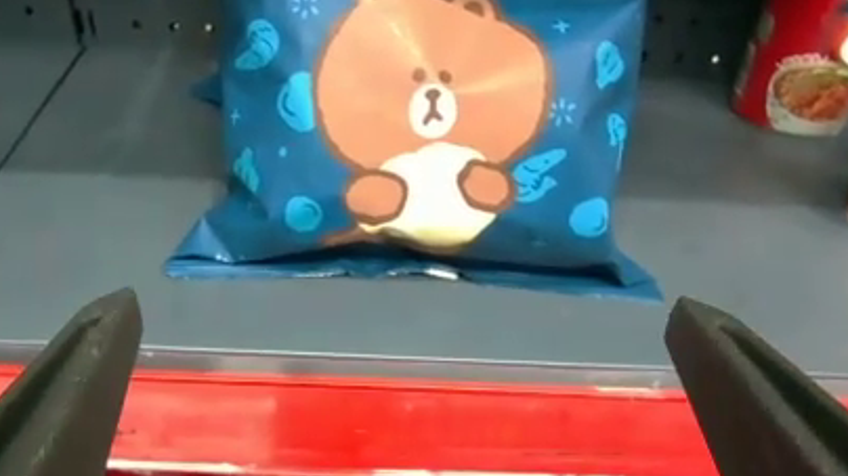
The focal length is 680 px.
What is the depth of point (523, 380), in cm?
26.3
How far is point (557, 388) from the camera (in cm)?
26.3
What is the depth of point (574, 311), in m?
0.289
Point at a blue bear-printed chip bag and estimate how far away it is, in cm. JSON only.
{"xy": [427, 95], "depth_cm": 25.5}
